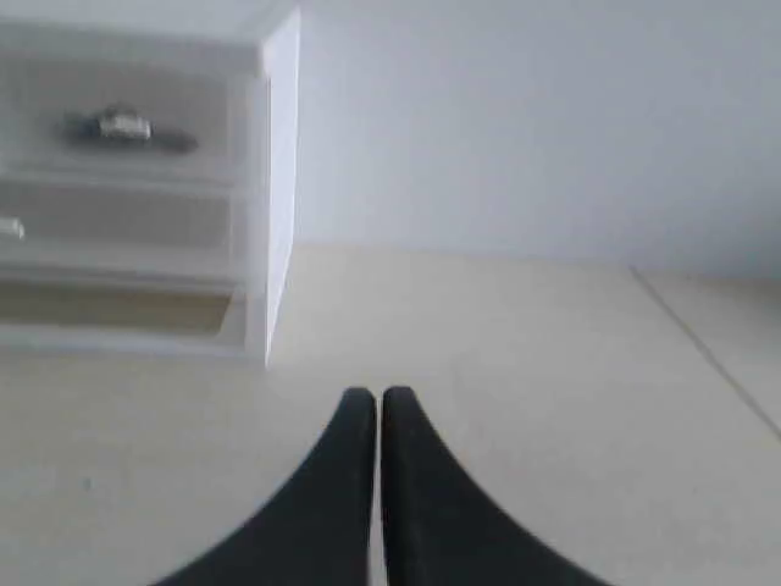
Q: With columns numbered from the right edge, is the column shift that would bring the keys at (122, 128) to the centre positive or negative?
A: negative
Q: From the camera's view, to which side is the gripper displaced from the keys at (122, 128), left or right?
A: right
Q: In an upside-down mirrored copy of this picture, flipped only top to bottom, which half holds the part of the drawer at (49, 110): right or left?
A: left
